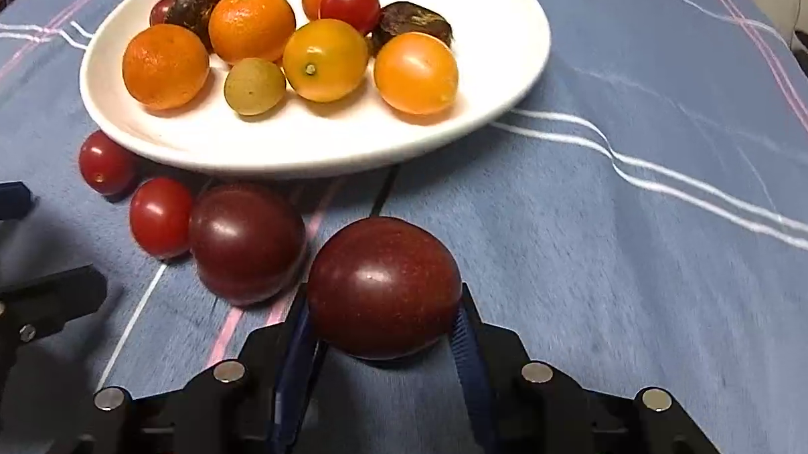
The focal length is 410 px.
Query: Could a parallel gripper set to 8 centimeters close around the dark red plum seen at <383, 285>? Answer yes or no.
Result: yes
